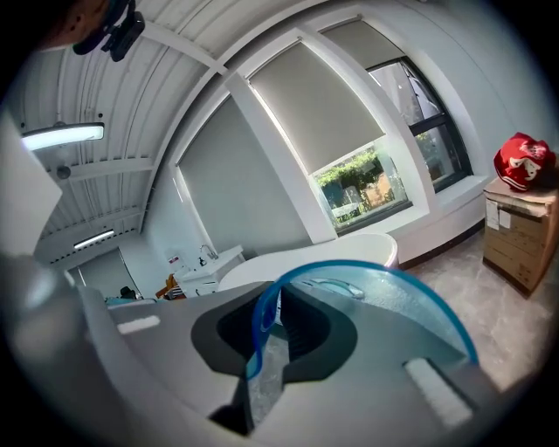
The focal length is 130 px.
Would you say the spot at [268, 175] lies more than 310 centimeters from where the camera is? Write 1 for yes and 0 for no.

0

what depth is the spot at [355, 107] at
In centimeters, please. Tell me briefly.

The distance from the camera to the spot at [355, 107] is 84.3 centimeters.

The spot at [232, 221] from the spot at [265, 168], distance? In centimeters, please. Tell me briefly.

A string stretched from the spot at [232, 221] to the spot at [265, 168] would measure 78.4 centimeters.

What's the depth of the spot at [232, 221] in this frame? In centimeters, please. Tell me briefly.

The spot at [232, 221] appears at a camera distance of 164.0 centimeters.

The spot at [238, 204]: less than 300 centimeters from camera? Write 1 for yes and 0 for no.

1

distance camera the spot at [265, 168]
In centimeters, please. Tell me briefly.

The distance from the camera to the spot at [265, 168] is 129.1 centimeters.

